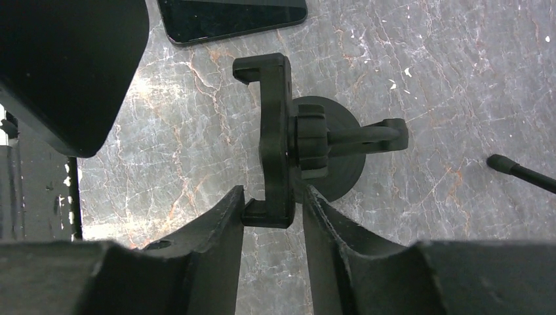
1. Give the depth of point (500, 123) relative to the camera. Tell me briefly.
About 13.5 inches.
2. What distance is there between point (185, 144) and point (500, 123)? Tell me briefly.
About 14.5 inches apart.
3. How far from point (318, 142) is point (343, 176)? Tell me briefly.
6.6 inches
4. Not the pixel distance, the real one: how far is point (371, 132) from point (171, 168)? Tell me briefly.
roughly 8.1 inches
5. Please report the distance between the lens and point (29, 92). Tell me briefly.
2.7 inches.
